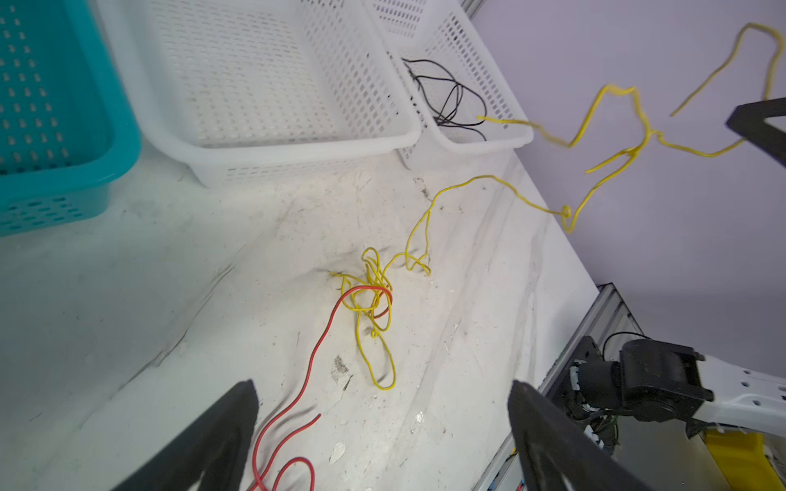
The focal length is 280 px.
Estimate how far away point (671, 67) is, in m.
0.49
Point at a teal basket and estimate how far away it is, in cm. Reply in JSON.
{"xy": [69, 131], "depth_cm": 24.3}
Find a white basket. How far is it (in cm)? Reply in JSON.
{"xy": [266, 91], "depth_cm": 36.1}
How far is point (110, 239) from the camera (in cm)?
23.4
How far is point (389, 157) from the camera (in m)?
0.44
